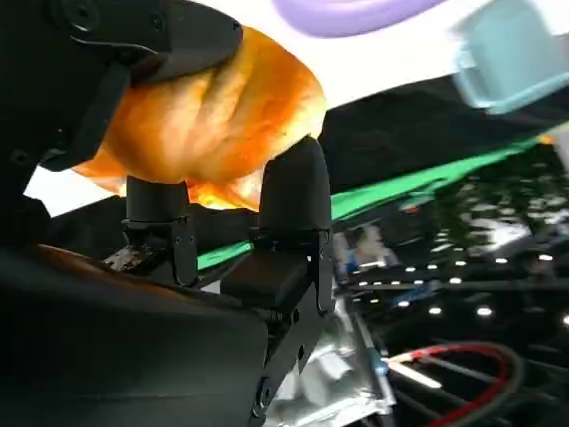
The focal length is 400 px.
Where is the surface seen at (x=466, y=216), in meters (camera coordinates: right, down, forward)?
(1.792, 0.031, 3.931)

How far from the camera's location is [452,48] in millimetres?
463

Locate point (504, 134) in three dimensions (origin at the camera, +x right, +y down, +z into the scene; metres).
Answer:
(0.503, -0.182, 0.915)

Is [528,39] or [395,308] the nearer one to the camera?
[528,39]

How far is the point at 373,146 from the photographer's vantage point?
2.762ft

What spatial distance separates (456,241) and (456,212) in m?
0.293

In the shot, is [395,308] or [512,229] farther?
[395,308]

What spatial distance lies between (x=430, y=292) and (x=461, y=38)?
475.7 centimetres

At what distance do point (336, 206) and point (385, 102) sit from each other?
24.8 centimetres

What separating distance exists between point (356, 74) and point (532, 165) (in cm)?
415.6

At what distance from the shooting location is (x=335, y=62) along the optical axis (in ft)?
1.257

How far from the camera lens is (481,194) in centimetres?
398.1

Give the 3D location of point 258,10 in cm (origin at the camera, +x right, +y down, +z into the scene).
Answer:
(-1.7, -13.4, 25.9)

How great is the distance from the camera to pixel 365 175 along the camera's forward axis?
83.0cm

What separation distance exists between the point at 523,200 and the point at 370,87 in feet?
13.515

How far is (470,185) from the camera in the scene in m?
4.005

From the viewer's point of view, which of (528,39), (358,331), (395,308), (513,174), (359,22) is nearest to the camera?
(359,22)

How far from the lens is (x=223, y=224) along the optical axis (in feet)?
2.502

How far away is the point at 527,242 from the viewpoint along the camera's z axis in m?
4.267

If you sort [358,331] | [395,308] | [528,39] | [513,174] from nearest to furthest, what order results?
[528,39] < [358,331] < [513,174] < [395,308]

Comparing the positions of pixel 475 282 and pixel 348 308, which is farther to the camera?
pixel 475 282

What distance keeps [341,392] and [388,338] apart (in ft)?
11.943

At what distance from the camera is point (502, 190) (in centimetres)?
397.2
